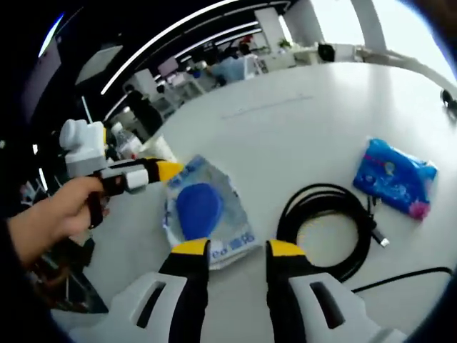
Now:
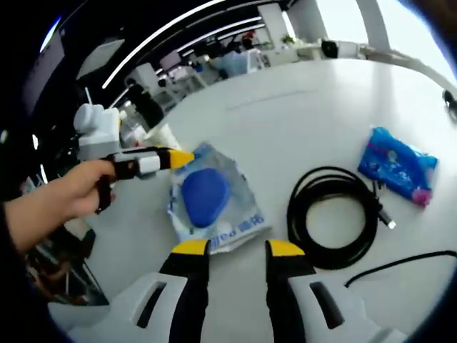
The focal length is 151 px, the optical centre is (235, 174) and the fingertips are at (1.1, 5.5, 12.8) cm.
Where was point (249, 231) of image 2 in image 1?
[240, 249]
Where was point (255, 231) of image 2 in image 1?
[245, 250]
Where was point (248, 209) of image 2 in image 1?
[239, 226]
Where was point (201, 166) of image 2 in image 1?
[194, 180]
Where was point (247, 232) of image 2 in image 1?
[238, 250]
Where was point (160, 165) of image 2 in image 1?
[148, 179]
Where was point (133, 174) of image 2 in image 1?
[122, 189]
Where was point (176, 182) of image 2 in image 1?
[170, 196]
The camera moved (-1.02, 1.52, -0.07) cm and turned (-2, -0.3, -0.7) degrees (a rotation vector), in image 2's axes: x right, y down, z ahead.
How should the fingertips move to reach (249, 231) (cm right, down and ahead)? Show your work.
Match in image 1: (240, 249)
Lens distortion: too large to triangulate
Depth: about 14.6 cm
Right of the camera: about 1.4 cm
Down from the camera: about 5.9 cm
From the fingertips = (right, down, depth) - fingertips = (1.4, 5.9, 14.6) - (1.1, 5.5, 12.8) = (0.3, 0.4, 1.8) cm
Is that point where the fingertips would close? no
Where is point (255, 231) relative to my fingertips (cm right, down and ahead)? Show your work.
Match in image 1: (245, 250)
Lens distortion: too large to triangulate
Depth: about 14.4 cm
Right of the camera: about 2.0 cm
Down from the camera: about 5.8 cm
From the fingertips = (right, down, depth) - fingertips = (2.0, 5.8, 14.4) - (1.1, 5.5, 12.8) = (0.9, 0.3, 1.6) cm
Is that point where the fingertips would close? no
